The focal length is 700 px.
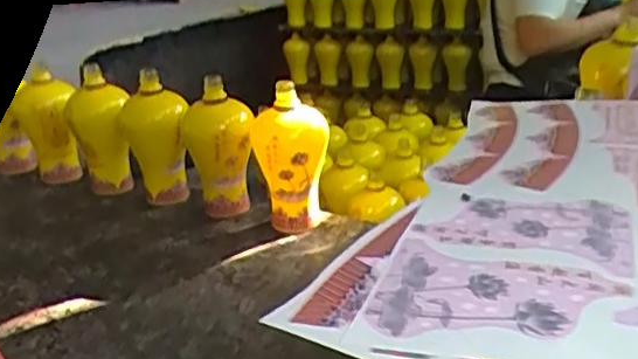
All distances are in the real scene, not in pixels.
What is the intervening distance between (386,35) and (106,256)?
3.394 ft

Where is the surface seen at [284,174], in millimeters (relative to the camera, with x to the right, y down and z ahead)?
(-45, -6, 918)

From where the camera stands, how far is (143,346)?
774 mm

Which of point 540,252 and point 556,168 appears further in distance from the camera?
point 556,168

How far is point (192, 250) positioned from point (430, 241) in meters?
0.612

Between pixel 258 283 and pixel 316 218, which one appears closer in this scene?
pixel 258 283

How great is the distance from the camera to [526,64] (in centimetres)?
154.1

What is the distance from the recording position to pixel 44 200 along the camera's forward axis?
109.7 centimetres

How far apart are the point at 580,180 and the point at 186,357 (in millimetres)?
468

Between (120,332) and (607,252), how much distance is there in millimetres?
595

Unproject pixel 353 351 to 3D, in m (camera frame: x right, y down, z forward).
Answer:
(0.015, 0.072, 0.296)

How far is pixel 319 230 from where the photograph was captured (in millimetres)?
1009

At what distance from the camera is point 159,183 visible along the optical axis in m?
1.053

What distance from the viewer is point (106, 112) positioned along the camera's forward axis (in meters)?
1.016

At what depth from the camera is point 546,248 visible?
1.221ft

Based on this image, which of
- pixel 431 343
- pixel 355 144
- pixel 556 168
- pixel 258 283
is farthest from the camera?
pixel 355 144

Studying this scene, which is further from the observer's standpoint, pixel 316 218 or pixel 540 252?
pixel 316 218

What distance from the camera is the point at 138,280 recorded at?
884 millimetres

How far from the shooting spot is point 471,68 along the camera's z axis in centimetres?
167.0

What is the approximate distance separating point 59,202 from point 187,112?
276mm

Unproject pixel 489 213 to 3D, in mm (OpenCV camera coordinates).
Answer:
(100, 20, 414)

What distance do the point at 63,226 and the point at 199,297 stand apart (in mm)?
274

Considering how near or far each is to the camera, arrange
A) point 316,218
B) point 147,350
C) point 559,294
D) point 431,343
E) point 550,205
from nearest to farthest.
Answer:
point 431,343, point 559,294, point 550,205, point 147,350, point 316,218
